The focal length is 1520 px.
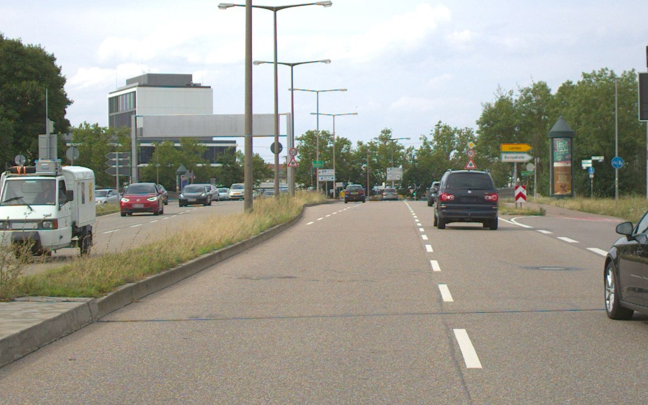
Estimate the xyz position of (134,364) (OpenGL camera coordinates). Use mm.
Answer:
(-1485, -1266, -11949)

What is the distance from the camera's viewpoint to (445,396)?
10477 millimetres

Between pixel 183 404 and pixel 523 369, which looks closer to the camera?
pixel 183 404

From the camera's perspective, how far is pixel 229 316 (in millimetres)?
15991

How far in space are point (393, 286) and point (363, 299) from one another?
2.30 meters

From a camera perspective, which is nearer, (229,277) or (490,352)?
(490,352)

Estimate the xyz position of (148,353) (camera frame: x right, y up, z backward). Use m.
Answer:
(-1.46, -1.25, -12.65)

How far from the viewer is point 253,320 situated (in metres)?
15.6

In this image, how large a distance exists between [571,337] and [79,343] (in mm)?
4640

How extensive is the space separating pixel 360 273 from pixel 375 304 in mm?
5352

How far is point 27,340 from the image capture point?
39.5ft

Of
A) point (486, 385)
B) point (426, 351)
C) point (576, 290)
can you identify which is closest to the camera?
point (486, 385)

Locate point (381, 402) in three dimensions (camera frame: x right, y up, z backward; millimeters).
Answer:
(385, -1324, -10136)

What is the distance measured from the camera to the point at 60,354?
12440 mm

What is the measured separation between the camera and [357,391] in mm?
10715

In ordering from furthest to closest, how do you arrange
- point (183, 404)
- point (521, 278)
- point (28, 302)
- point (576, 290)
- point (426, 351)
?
1. point (521, 278)
2. point (576, 290)
3. point (28, 302)
4. point (426, 351)
5. point (183, 404)

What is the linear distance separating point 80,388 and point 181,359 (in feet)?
5.62

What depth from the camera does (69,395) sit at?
10.3 m

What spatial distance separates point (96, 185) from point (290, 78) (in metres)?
46.7

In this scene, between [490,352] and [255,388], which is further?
[490,352]

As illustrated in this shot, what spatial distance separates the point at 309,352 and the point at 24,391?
307 cm

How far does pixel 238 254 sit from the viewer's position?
2670cm

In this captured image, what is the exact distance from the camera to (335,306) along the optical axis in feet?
57.2
